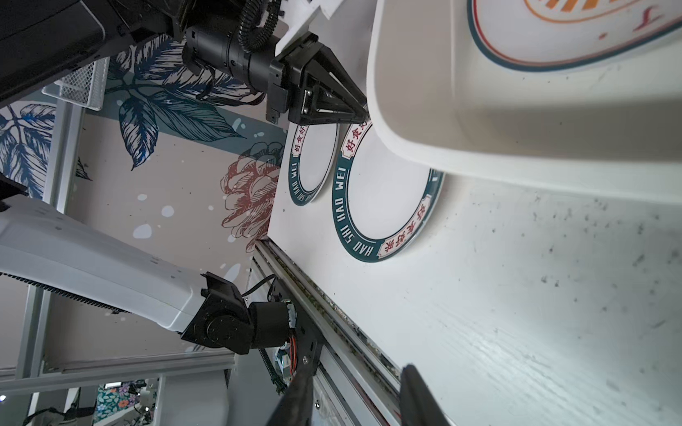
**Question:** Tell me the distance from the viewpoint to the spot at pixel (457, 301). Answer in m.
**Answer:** 0.203m

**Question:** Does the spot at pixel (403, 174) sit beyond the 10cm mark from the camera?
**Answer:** yes

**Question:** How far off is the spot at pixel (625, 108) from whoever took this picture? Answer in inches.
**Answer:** 5.2in

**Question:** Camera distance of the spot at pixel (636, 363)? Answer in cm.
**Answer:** 11.9cm

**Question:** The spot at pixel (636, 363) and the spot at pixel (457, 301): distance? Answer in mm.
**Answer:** 97mm

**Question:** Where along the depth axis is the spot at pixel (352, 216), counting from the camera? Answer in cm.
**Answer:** 34.7cm

